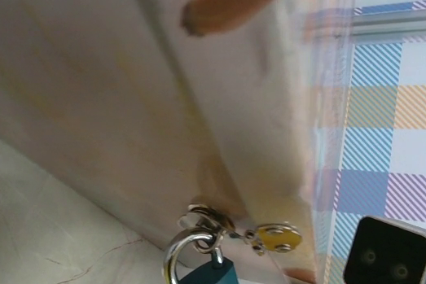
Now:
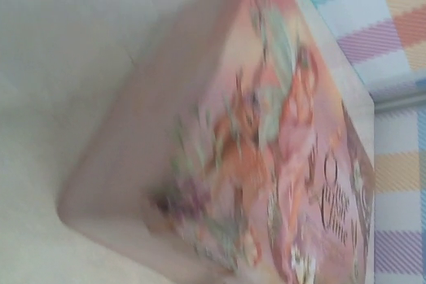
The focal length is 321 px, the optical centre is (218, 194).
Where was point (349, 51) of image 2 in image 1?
out of view
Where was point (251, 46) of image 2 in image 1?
out of view
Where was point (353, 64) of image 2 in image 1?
out of view
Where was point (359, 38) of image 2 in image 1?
out of view
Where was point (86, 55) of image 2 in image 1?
out of view
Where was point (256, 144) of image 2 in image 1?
out of view
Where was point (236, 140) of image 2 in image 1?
out of view
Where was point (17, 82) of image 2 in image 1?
out of view
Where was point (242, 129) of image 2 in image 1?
out of view
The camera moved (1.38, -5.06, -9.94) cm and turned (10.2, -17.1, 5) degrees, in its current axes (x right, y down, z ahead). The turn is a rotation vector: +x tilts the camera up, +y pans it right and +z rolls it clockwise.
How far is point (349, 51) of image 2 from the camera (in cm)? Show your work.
Match in image 1: out of view, so can't triangulate
Depth by eye ≈ 58.3 cm
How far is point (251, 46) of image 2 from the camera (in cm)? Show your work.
Match in image 1: out of view, so can't triangulate
Depth by eye ≈ 15.7 cm
